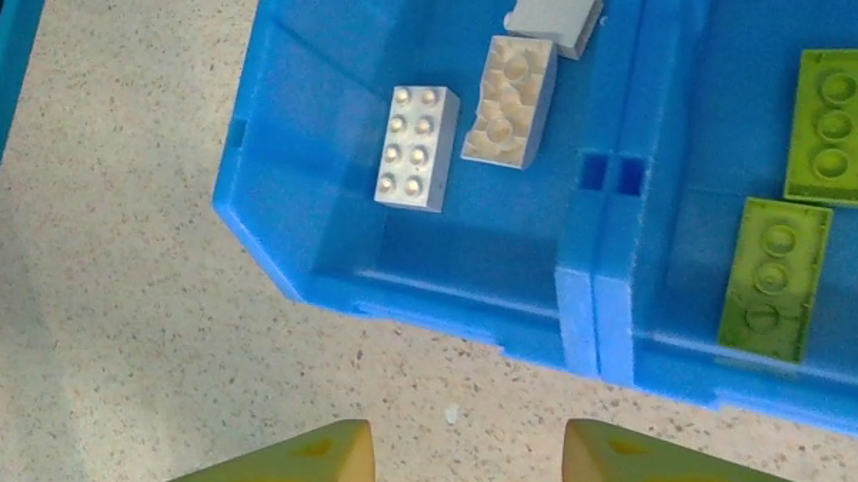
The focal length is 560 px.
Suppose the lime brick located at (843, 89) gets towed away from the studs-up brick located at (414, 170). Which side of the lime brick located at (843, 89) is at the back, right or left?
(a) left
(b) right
(a)
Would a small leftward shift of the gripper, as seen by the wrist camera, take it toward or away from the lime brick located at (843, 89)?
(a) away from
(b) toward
(a)
